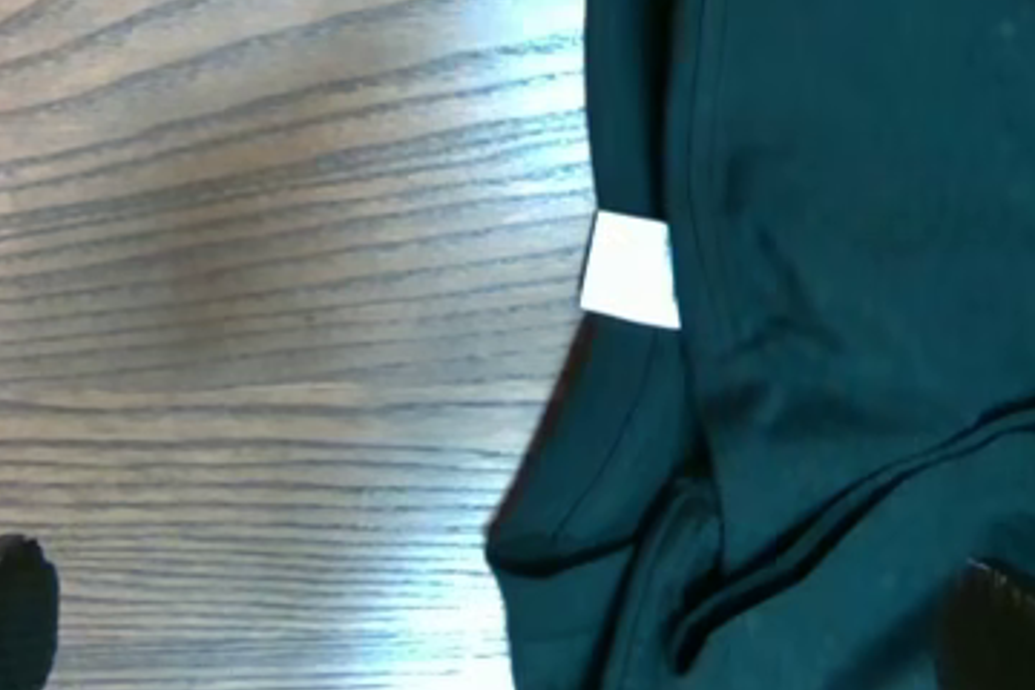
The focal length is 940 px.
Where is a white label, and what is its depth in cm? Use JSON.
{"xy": [631, 245], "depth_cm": 24.2}
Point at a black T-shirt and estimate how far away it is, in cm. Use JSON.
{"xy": [1022, 171], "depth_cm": 23.5}
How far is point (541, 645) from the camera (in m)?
0.260
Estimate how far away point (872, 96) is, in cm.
23.0
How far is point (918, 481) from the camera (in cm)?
24.6
